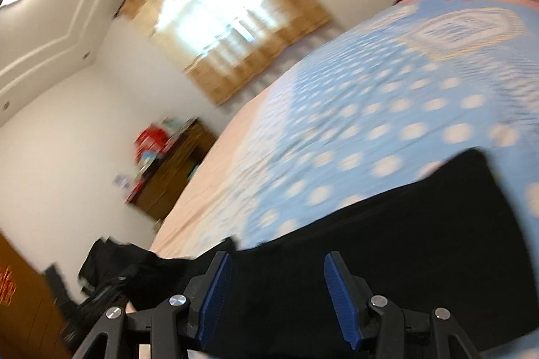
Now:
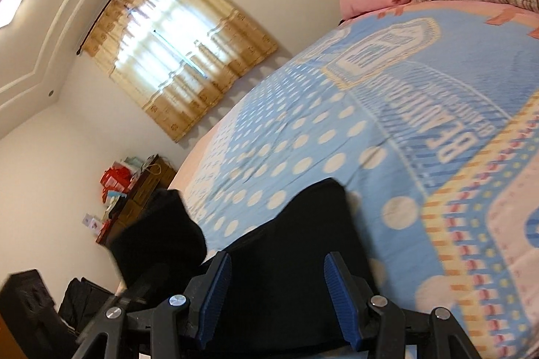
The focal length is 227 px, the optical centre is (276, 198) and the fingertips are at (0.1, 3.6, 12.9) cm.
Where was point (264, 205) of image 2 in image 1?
[367, 172]
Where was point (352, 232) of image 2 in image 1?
[507, 212]
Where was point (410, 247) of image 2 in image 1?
out of view
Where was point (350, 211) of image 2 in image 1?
[499, 188]
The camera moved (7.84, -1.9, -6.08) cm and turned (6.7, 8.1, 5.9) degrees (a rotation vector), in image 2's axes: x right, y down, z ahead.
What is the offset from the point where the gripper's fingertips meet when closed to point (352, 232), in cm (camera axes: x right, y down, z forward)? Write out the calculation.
Same point in image 1: (507, 212)
Lens distortion: too large to triangulate
Depth by eye ~ 16.6 cm
Right of the camera ~ 5.9 cm
Down from the camera ~ 2.6 cm
Offset = (right, down, depth) - fingertips = (5.9, 2.6, 16.6) - (0.1, 3.6, 12.9) = (5.8, -1.0, 3.7) cm
Would the fingertips close on that exact spot? no
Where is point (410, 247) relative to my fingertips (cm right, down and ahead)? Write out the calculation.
Same point in image 1: out of view, so can't triangulate
Depth by eye ~ 14.4 cm
Right of the camera ~ 9.9 cm
Down from the camera ~ 3.6 cm
Offset = (right, down, depth) - fingertips = (9.9, 3.6, 14.4) - (0.1, 3.6, 12.9) = (9.8, 0.0, 1.5) cm
Would the fingertips close on that exact spot? no
